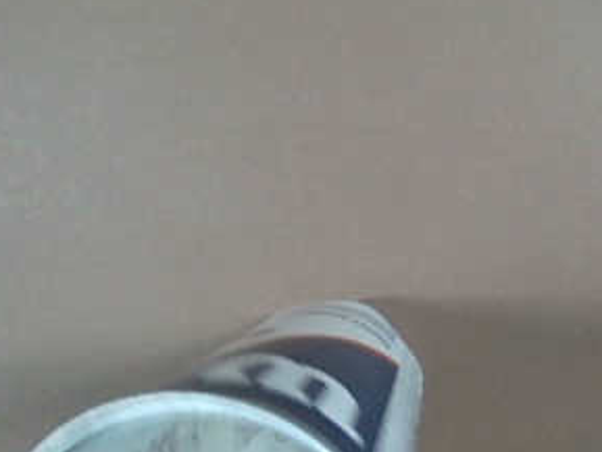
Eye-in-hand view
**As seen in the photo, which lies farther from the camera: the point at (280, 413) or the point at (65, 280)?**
The point at (65, 280).

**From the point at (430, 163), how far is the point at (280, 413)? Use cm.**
About 20.1 cm.

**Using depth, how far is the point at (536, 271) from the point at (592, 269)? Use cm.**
About 2.4 cm.

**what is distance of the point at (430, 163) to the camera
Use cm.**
About 34.2 cm.

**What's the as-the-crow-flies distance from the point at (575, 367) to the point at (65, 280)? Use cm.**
About 22.4 cm.

